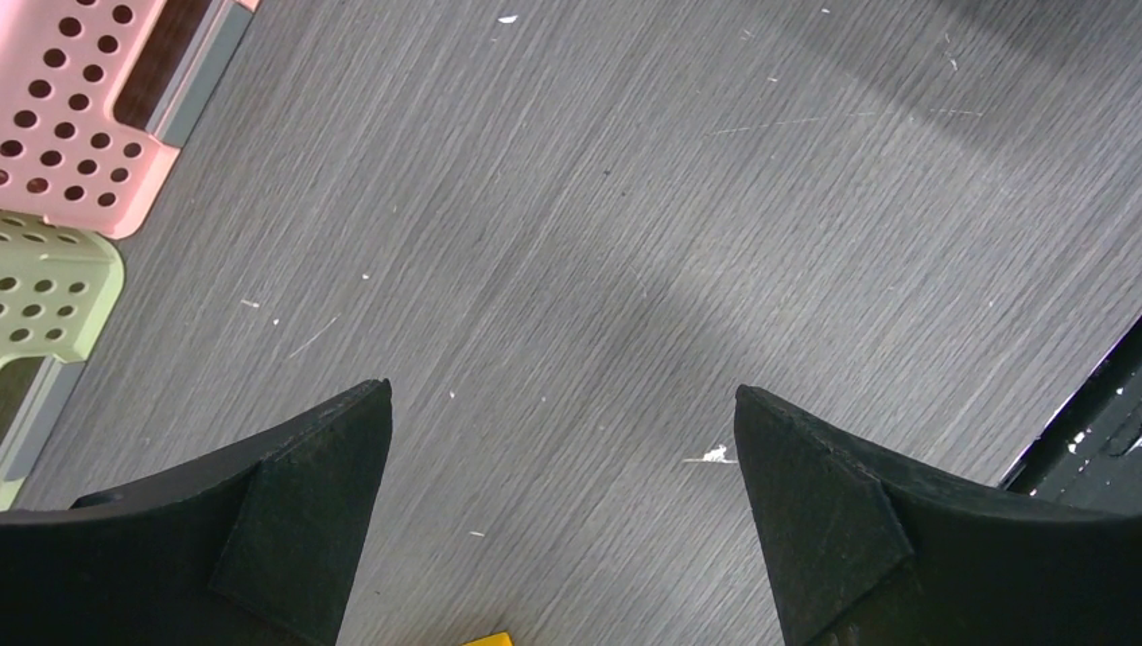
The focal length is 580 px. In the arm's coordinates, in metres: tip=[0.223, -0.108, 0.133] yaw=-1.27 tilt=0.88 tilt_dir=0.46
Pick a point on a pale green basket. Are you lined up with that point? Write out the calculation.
Pale green basket: pixel (61, 265)
Where the gripper would land, going straight down: (617, 363)
Offset right in the image ≈ -0.275 m
Offset up in the image ≈ 0.048 m
Image right, in the arm's axes = (cos(yaw), sin(yaw)) = (cos(-1.27), sin(-1.27)) = (0.296, -0.955)
Image up, in the arm's axes = (-sin(yaw), cos(yaw)) = (0.955, 0.296)
Move = offset right × image right + offset up × image up = -0.275 × (0.296, -0.955) + 0.048 × (0.955, 0.296) = (-0.036, 0.277) m
Goal = tip + move = (0.223, -0.108) + (-0.036, 0.277) = (0.187, 0.169) m
Length of the move = √((-0.036)² + 0.277²) = 0.279 m
Lined up (within 0.02 m)? 0.279 ≥ 0.02, so no
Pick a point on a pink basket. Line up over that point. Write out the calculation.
Pink basket: pixel (85, 167)
Where the gripper would land, going straight down: (617, 363)
Offset right in the image ≈ -0.253 m
Offset up in the image ≈ 0.094 m
Image right, in the arm's axes = (cos(yaw), sin(yaw)) = (cos(-1.27), sin(-1.27)) = (0.296, -0.955)
Image up, in the arm's axes = (-sin(yaw), cos(yaw)) = (0.955, 0.296)
Move = offset right × image right + offset up × image up = -0.253 × (0.296, -0.955) + 0.094 × (0.955, 0.296) = (0.015, 0.269) m
Goal = tip + move = (0.223, -0.108) + (0.015, 0.269) = (0.238, 0.161) m
Length of the move = √(0.015² + 0.269²) = 0.269 m
Lined up already (within 0.02 m)? 0.269 ≥ 0.02, so no
